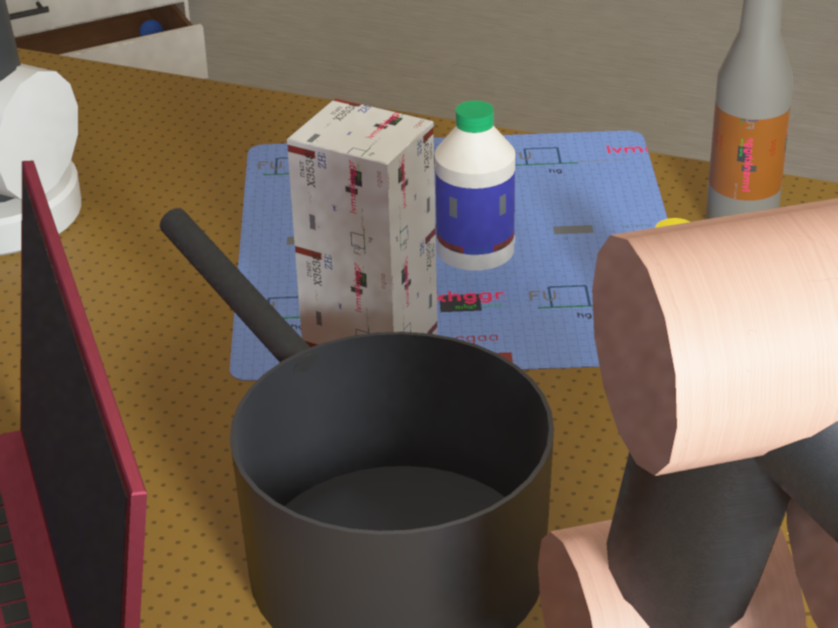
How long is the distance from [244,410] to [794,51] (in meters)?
2.467

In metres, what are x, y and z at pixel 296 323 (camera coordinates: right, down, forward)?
(-0.096, 0.007, 1.385)

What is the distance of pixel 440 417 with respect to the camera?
1.205 meters

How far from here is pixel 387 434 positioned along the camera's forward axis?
1219 millimetres

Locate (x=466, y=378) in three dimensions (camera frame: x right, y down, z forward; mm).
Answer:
(32, 43, 1177)

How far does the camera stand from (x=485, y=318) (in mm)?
1384

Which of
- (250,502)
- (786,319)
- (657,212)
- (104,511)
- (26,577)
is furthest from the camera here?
(657,212)

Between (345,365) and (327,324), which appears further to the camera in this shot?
(327,324)

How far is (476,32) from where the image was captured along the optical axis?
11.384 feet

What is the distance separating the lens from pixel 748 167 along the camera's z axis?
4.682ft

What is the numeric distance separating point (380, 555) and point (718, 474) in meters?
0.312

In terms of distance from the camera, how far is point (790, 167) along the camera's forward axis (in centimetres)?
301.8

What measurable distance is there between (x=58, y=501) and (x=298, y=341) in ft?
0.611

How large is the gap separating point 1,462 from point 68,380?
0.228 metres

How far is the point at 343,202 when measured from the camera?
3.994ft

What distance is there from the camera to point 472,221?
1414mm

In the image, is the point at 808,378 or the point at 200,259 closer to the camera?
the point at 808,378
